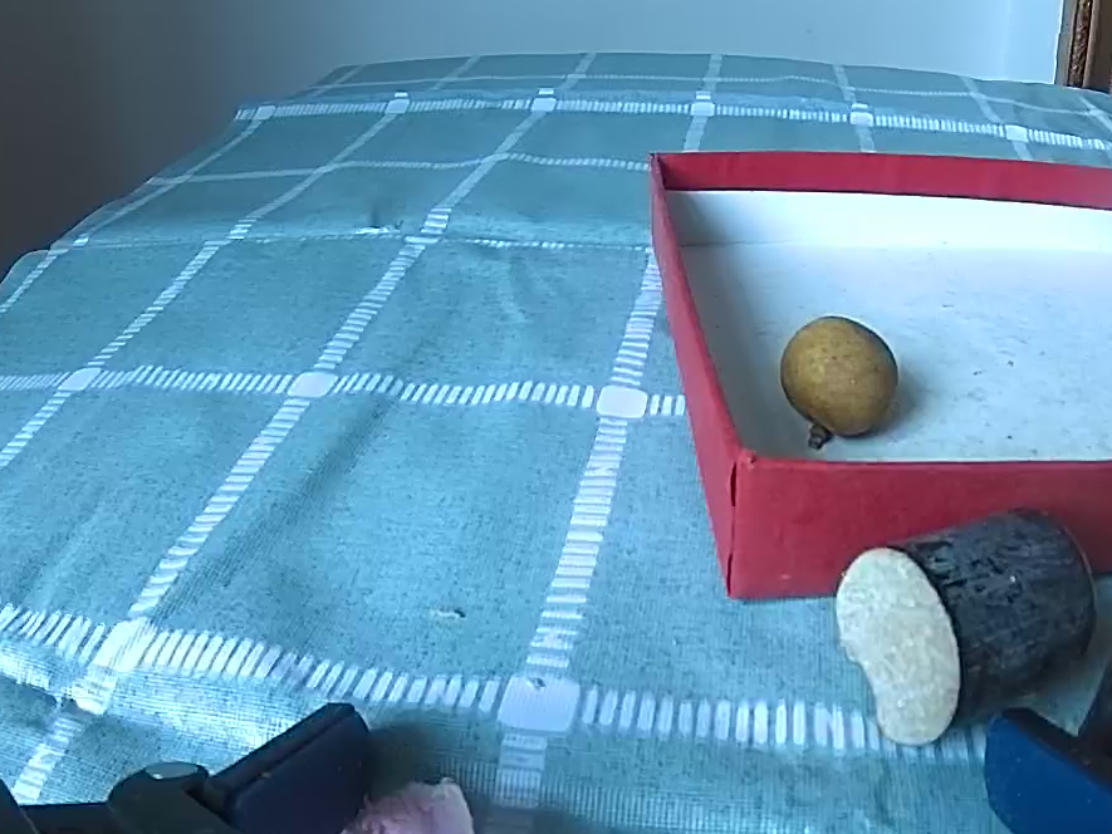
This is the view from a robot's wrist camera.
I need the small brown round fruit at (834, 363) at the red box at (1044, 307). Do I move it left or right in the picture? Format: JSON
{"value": "right"}
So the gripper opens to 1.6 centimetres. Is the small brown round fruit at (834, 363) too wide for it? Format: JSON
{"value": true}
